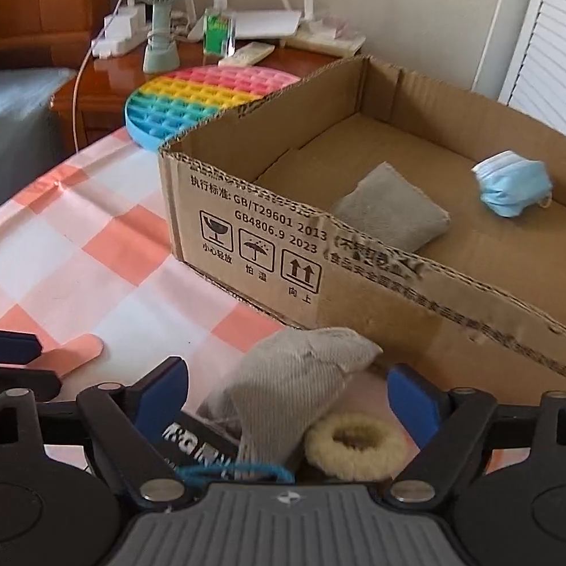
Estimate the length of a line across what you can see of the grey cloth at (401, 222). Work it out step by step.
Physical size ≈ 5.4 cm
Edges: (357, 185), (425, 243)
Size in pixels = √((425 - 357)² + (243 - 185)²) = 89 px
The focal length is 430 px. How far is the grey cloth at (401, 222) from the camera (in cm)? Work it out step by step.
Depth = focal length × physical size / size in pixels = 430 × 5.4 / 89 = 26.1 cm
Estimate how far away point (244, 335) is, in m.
0.22
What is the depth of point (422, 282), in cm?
16.1
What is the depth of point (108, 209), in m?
0.28
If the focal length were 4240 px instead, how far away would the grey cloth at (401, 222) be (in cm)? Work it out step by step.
Depth = focal length × physical size / size in pixels = 4240 × 5.4 / 89 = 257.3 cm
